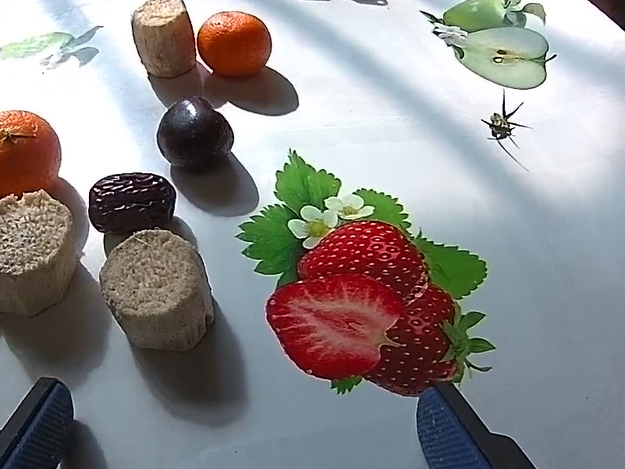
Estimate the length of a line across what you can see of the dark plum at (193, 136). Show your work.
Actual size: about 2.4 cm
Edges: (166, 159), (221, 114)
Size in the image = sqrt((221 - 166)^2 + (159 - 114)^2) = 71 px
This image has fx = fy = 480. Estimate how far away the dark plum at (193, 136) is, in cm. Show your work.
Distance from the camera = focal length * actual size / size in the image = 480 * 2.4 / 71 = 16.2 cm
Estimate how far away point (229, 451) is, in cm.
11.3
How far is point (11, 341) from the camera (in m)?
0.129
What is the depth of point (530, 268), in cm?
14.5
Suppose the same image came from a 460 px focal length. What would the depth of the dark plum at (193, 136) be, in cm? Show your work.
Distance from the camera = focal length * actual size / size in the image = 460 * 2.4 / 71 = 15.5 cm
